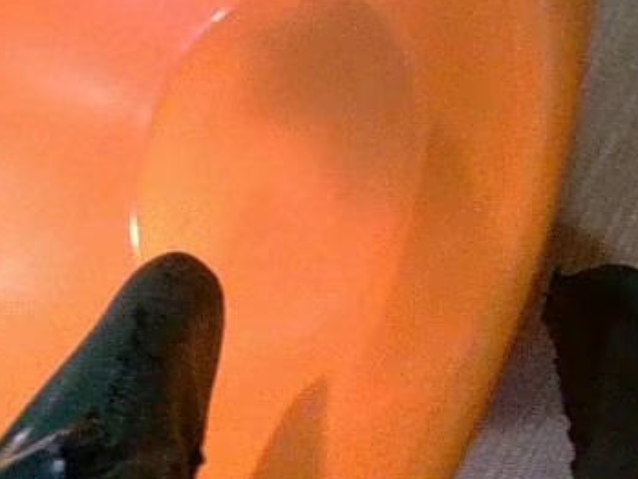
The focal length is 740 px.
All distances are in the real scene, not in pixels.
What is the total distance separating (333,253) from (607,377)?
63 mm

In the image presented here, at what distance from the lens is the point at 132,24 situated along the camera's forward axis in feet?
0.591

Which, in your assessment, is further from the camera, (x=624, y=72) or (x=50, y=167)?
(x=50, y=167)

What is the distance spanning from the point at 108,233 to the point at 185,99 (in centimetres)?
4.0

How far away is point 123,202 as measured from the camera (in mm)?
189

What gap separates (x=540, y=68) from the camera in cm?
7.7

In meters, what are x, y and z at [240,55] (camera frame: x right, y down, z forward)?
(-0.018, -0.042, 0.166)

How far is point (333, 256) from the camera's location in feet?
0.456

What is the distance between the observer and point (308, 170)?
0.147 m

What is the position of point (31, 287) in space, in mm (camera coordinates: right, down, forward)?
(-73, 12, 188)

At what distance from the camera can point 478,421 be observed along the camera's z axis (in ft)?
0.245

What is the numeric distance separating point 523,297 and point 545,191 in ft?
0.037

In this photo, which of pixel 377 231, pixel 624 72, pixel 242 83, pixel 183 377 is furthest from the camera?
pixel 242 83

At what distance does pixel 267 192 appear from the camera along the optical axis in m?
0.155

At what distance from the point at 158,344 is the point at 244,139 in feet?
0.302

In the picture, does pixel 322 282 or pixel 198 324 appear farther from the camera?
pixel 322 282

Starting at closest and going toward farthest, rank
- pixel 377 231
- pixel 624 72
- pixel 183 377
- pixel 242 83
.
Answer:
pixel 183 377
pixel 624 72
pixel 377 231
pixel 242 83

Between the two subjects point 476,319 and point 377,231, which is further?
point 377,231

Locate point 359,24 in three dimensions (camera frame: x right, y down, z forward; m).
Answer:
(0.008, -0.041, 0.140)

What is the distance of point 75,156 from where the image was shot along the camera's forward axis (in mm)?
188

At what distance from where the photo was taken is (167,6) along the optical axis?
177 millimetres

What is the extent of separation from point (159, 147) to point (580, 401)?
0.124 m
